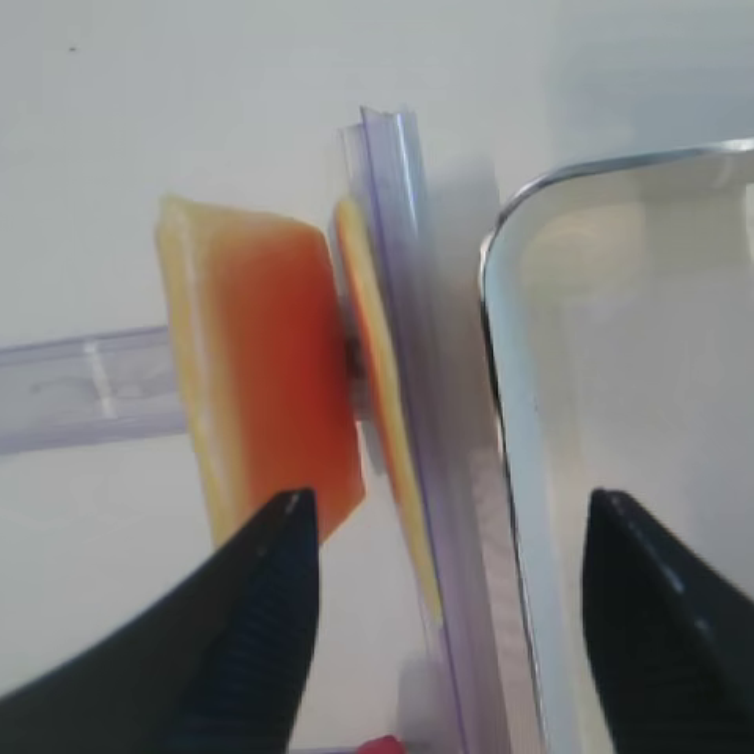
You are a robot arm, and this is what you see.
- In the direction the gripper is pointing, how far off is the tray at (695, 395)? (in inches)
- 3.9 inches
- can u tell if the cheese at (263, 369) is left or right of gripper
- left
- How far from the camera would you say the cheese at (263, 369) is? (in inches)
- 6.4 inches
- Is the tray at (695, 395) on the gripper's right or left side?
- right
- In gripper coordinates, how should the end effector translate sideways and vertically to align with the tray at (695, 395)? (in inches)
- right by 2.9 inches, down by 1.0 inches
